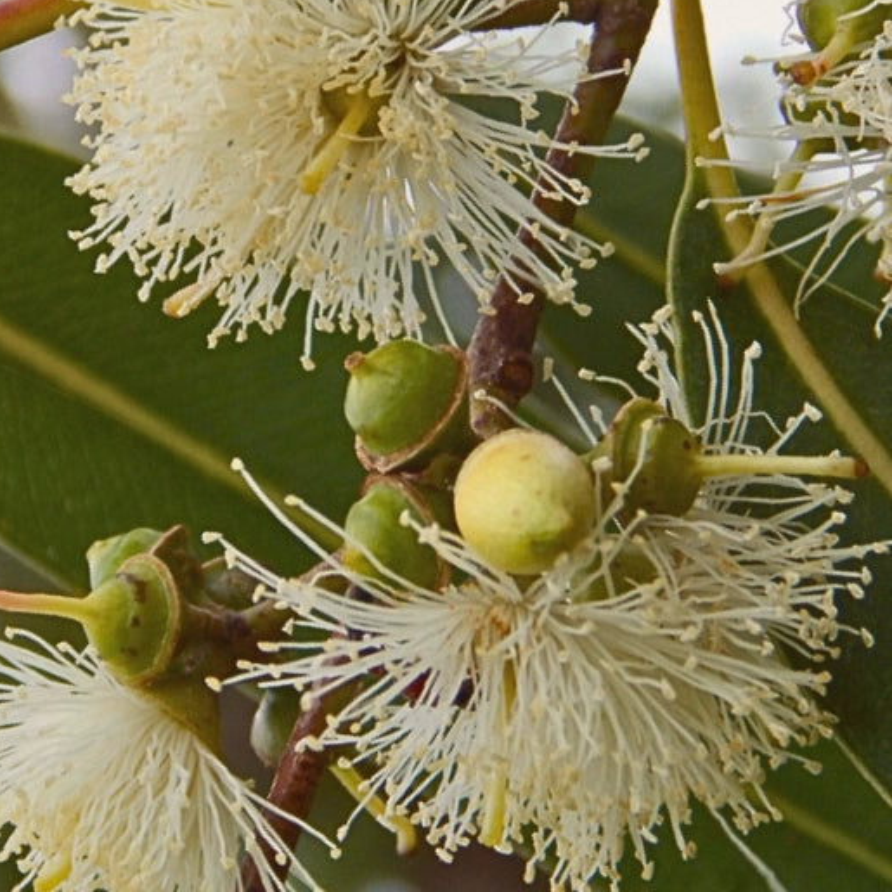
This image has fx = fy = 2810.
The distance between the lens and the spot at x=809, y=307 is seven inches.
The green gum nut at x=523, y=501 lies at roughly five inches from the camera.
Along the camera's viewing axis, the fluffy white blossom at x=589, y=662 is six inches out.
The spot at x=581, y=12 lies at roughly six inches from the camera.
Measured from the camera, the green flower bud at x=106, y=614 is six inches away.
Comparing the spot at x=265, y=515 with the spot at x=394, y=717, the nearer to the camera is the spot at x=394, y=717.
